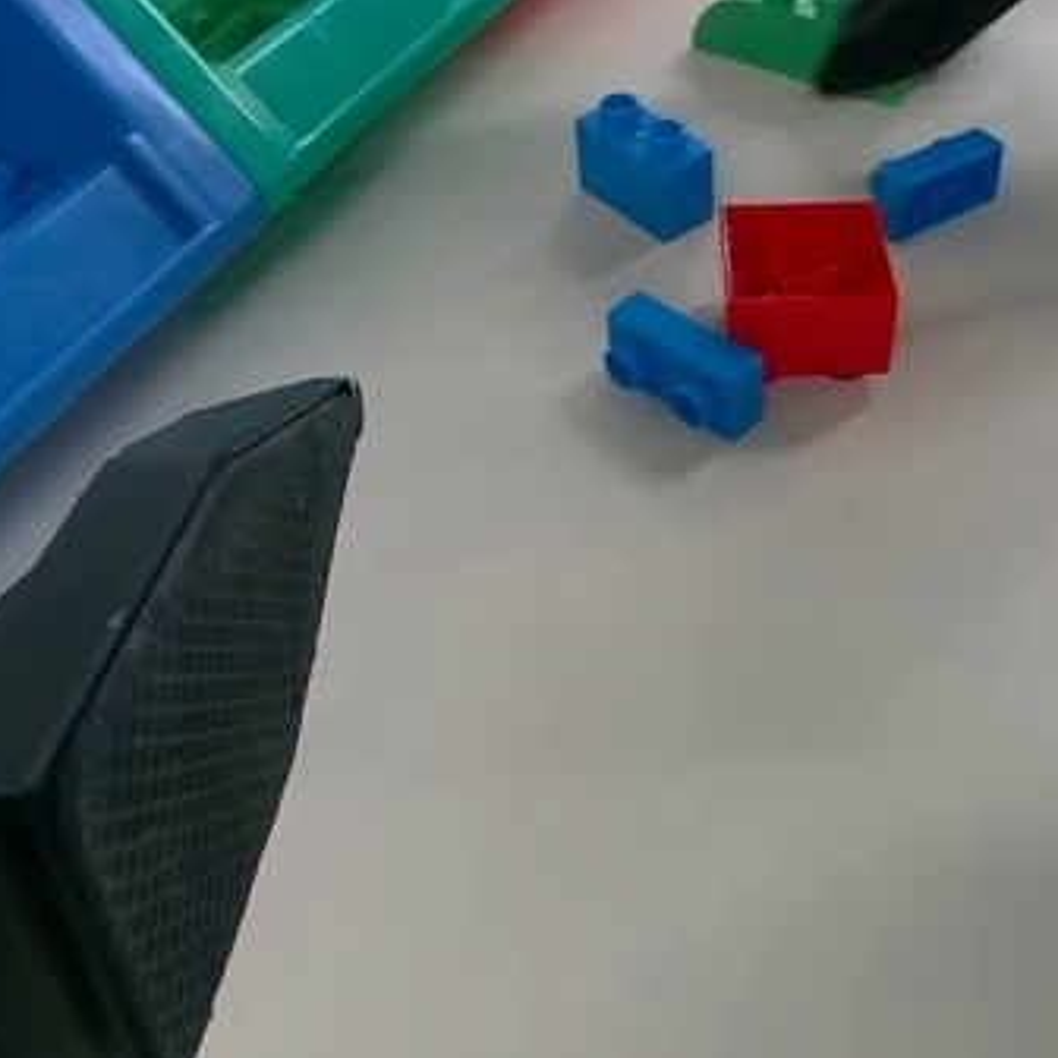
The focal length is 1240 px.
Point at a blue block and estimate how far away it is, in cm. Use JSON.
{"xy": [943, 181], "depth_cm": 27.1}
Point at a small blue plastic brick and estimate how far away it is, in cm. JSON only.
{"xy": [703, 376], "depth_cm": 22.5}
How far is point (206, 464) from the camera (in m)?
0.075
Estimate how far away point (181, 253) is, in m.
0.227
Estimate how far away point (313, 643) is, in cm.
9.0
